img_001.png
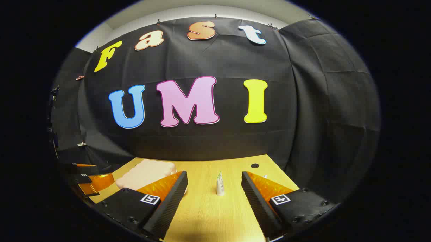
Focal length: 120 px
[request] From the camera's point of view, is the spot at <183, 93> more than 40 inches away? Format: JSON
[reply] {"value": false}
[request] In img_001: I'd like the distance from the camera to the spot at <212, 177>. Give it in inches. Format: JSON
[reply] {"value_in": 22}
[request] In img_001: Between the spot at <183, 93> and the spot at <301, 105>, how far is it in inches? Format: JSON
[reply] {"value_in": 32}
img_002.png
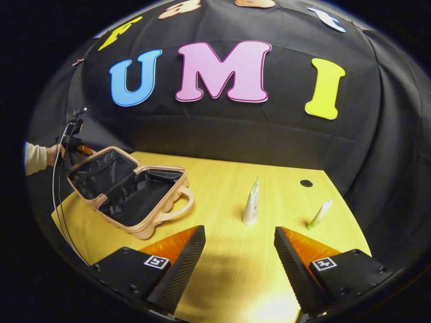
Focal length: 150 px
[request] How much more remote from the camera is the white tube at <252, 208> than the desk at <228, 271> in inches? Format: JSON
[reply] {"value_in": 4}
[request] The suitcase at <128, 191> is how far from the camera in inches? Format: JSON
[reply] {"value_in": 19}
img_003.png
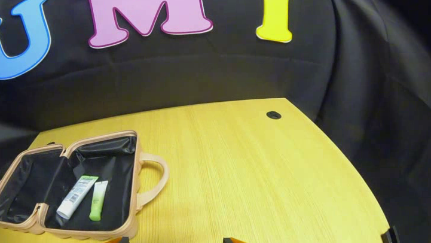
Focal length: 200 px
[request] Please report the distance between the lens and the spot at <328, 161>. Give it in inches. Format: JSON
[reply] {"value_in": 20}
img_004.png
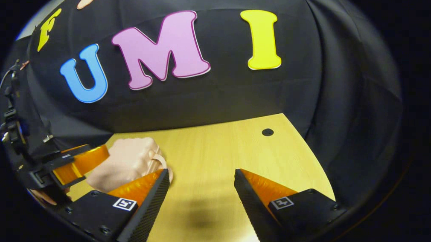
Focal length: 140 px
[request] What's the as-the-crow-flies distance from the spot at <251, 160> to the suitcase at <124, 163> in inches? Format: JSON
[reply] {"value_in": 17}
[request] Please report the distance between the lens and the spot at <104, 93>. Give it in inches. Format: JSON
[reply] {"value_in": 19}
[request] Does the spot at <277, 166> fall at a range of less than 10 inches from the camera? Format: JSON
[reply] {"value": false}
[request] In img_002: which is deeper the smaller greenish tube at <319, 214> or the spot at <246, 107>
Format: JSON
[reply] {"value": "spot at <246, 107>"}
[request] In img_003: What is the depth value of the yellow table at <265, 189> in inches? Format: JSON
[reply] {"value_in": 16}
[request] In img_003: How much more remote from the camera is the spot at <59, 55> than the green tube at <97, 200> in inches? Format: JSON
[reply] {"value_in": 3}
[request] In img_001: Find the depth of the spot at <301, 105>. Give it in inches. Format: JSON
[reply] {"value_in": 26}
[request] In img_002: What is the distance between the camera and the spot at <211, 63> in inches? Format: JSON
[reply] {"value_in": 17}
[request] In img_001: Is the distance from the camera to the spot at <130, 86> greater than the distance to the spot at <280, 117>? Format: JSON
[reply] {"value": false}
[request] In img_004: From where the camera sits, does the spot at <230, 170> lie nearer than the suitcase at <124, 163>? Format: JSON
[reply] {"value": false}
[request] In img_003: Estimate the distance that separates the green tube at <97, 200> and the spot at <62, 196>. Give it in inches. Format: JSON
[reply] {"value_in": 4}
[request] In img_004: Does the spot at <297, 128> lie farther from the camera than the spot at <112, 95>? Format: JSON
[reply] {"value": true}
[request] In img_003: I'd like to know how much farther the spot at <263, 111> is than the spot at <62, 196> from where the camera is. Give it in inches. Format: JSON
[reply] {"value_in": 17}
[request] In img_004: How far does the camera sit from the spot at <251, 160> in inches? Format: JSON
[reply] {"value_in": 19}
